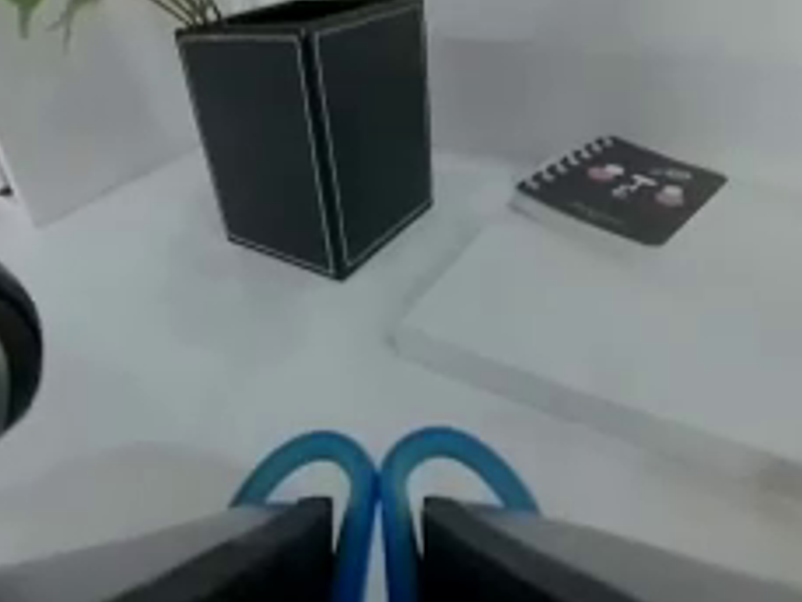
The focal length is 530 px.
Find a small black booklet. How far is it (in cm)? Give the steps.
Pixel: (618, 190)
Endpoints: (549, 162), (695, 214)
Size in the image = sqrt((695 - 549)**2 + (214 - 162)**2) = 155 px
Real size ~ 8.1 cm
Depth = focal length * real size / size in the image = 530 * 8.1 / 155 = 27.7 cm
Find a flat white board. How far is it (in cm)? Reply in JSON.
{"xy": [789, 330], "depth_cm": 17.1}
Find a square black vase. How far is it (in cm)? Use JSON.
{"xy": [309, 131], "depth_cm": 21.6}
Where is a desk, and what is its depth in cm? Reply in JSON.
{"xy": [124, 316], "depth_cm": 24.9}
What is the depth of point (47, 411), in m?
0.20
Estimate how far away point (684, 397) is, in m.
0.16
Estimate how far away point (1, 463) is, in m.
0.18
